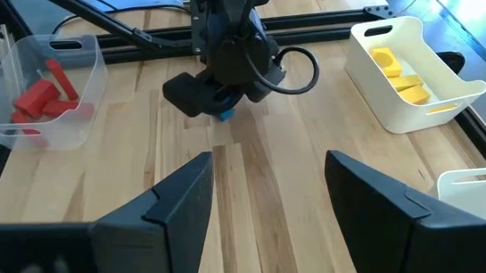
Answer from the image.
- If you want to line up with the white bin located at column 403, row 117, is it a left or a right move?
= right
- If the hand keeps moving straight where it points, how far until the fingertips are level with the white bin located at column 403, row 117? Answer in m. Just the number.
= 0.307
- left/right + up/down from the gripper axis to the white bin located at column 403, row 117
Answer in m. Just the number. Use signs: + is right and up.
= 0.226, -0.102
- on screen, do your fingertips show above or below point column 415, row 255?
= above
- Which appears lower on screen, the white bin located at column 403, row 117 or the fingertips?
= the fingertips
